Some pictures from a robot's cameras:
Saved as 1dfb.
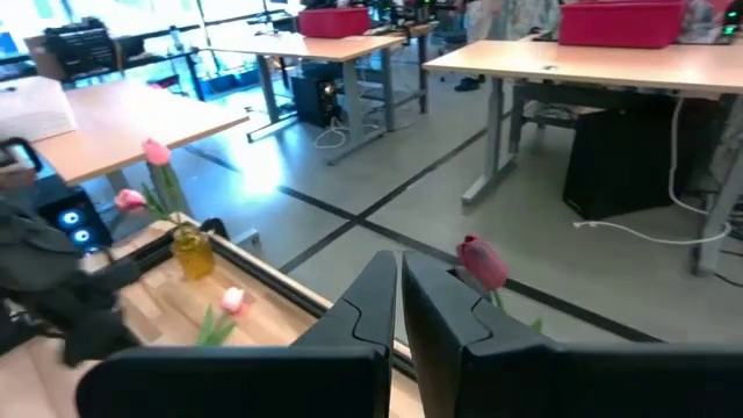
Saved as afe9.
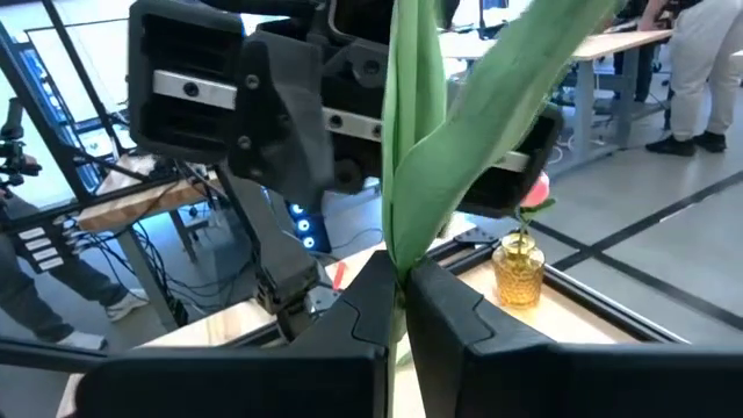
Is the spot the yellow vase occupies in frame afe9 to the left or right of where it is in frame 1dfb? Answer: Right
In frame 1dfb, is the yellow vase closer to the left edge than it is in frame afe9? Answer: Yes
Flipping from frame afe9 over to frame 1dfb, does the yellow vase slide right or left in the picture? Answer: Left
